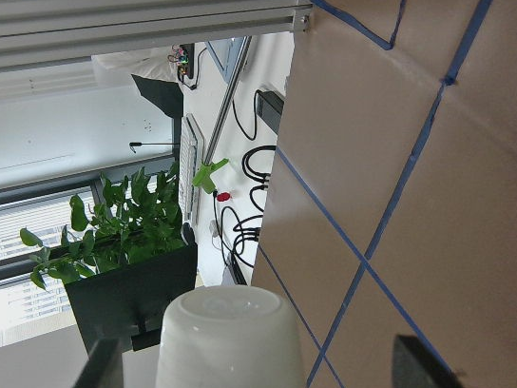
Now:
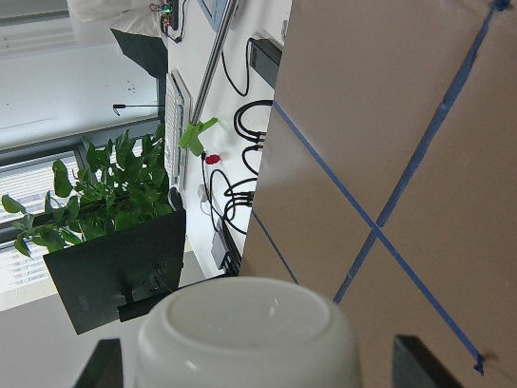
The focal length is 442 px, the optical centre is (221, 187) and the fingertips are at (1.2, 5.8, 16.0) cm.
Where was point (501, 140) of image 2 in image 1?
[456, 187]
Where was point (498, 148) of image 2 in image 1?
[455, 194]
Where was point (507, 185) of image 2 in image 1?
[464, 225]
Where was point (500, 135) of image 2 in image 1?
[455, 183]
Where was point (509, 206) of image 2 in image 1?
[467, 242]
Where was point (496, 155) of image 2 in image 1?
[454, 199]
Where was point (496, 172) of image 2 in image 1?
[455, 213]
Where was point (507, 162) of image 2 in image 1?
[463, 205]
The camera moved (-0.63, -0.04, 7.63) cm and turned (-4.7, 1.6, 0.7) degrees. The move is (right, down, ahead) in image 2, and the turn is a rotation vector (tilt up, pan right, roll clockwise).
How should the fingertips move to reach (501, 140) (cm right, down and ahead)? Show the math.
In image 1: (456, 187)
Lens distortion: small
With the camera's turn undone = (456, 187) rotated by (4.7, -1.6, -0.7) degrees = (441, 148)
Parallax in x = 441 - 501 = -60 px
Pixels from centre = 441 - 221 = 220 px
Depth = (focal length * move right - pixels from centre * move ahead) / parallax = (442 * (-0.63) - 220 * 7.63) / (-60) = (-278.46 - 1678.6) / (-60) = -1957.06 / (-60) = 32.6 cm
Right of the camera = (x - centre x) * depth / focal length = (501 - 221) * 32.6 / 442 = 20.7 cm
Down from the camera = (y - centre y) * depth / focal length = (140 - 187) * 32.6 / 442 = -3.5 cm
Offset = (right, down, depth) - fingertips = (20.7, -3.5, 32.6) - (1.2, 5.8, 16.0) = (19.5, -9.3, 16.6) cm
Would closing now pinch that exact spot? no
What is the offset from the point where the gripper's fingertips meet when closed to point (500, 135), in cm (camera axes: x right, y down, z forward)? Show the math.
In image 1: (455, 183)
Lens distortion: small
With the camera's turn undone = (455, 183) rotated by (4.7, -1.6, -0.7) degrees = (440, 144)
Parallax in x = 440 - 500 = -60 px
Pixels from centre = 440 - 221 = 219 px
Depth = (focal length * move right - pixels from centre * move ahead) / parallax = (442 * (-0.63) - 219 * 7.63) / (-60) = (-278.46 - 1670.97) / (-60) = -1949.43 / (-60) = 32.5 cm
Right of the camera = (x - centre x) * depth / focal length = (500 - 221) * 32.5 / 442 = 20.5 cm
Down from the camera = (y - centre y) * depth / focal length = (135 - 187) * 32.5 / 442 = -3.8 cm
Offset = (right, down, depth) - fingertips = (20.5, -3.8, 32.5) - (1.2, 5.8, 16.0) = (19.3, -9.6, 16.5) cm
Would closing now pinch that exact spot? no
